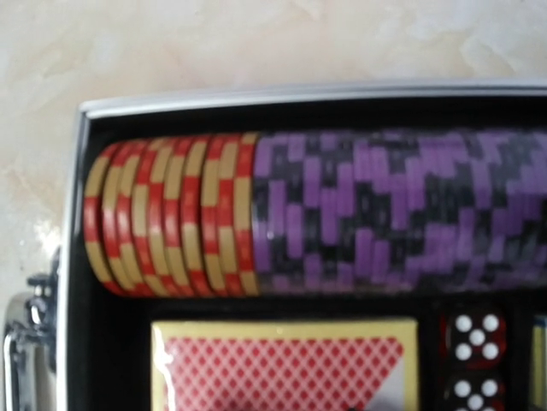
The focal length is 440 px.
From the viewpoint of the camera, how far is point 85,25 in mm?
155

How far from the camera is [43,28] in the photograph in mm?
158

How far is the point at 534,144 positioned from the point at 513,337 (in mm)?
49

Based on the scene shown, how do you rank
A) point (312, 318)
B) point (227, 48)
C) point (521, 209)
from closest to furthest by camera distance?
point (521, 209)
point (312, 318)
point (227, 48)

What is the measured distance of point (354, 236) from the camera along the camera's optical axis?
0.086 m

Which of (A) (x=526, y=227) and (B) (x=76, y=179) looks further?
(B) (x=76, y=179)

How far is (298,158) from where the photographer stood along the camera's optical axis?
0.090 meters

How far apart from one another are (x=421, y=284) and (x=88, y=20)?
0.151 m

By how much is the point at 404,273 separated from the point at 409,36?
88 millimetres

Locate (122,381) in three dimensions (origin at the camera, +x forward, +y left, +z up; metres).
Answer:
(0.102, 0.037, -0.044)

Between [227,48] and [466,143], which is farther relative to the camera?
[227,48]

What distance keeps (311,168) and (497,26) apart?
3.91 inches

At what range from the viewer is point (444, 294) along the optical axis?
103 millimetres

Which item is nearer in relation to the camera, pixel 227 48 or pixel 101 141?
pixel 101 141

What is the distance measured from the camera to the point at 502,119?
0.333 feet

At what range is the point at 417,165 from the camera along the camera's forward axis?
8.6cm

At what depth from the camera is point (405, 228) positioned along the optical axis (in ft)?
0.277

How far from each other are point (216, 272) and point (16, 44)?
0.140 m

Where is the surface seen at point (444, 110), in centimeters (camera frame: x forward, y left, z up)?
(10.3, -4.3, 2.3)

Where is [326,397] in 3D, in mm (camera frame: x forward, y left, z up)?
(96, -13, -44)

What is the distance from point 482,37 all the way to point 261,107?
0.285ft

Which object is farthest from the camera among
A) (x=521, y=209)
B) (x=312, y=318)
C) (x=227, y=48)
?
(x=227, y=48)

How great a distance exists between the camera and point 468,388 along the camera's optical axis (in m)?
0.096
